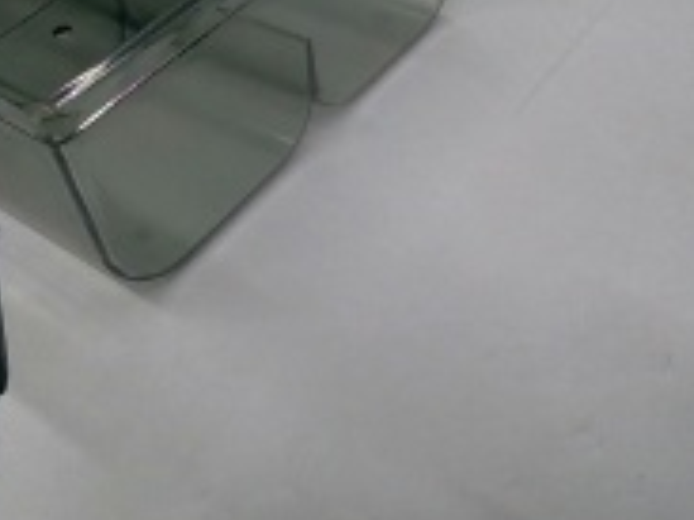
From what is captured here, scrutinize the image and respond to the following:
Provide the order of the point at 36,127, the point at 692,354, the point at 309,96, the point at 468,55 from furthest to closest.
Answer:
1. the point at 468,55
2. the point at 309,96
3. the point at 692,354
4. the point at 36,127

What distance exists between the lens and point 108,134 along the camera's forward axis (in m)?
0.129

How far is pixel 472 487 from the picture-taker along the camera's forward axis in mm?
131

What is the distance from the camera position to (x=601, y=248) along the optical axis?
0.159 meters

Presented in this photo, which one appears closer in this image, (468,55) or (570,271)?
(570,271)

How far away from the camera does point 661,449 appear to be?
13.3 centimetres

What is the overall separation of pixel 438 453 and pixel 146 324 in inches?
2.33

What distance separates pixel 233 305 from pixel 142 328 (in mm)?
17

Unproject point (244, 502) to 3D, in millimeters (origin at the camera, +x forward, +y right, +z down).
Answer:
(132, -16, 38)

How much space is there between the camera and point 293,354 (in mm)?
149

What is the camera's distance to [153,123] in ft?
0.446

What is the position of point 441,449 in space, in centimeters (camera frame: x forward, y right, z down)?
(13.6, 1.5, 3.0)

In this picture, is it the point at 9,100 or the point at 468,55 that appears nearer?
the point at 9,100

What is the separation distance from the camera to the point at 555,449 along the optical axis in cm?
13.4

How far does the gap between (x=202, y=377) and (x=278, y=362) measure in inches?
0.54

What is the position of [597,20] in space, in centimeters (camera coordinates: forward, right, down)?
(20.6, 6.3, -6.1)

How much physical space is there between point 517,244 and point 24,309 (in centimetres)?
9.7

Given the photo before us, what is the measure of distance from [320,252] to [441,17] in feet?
0.273

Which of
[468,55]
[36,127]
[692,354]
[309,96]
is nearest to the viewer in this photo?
[36,127]

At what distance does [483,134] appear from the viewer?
0.597 feet

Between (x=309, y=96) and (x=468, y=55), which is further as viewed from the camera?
(x=468, y=55)

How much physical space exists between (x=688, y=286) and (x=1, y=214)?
14.0 centimetres

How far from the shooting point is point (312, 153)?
0.181 metres
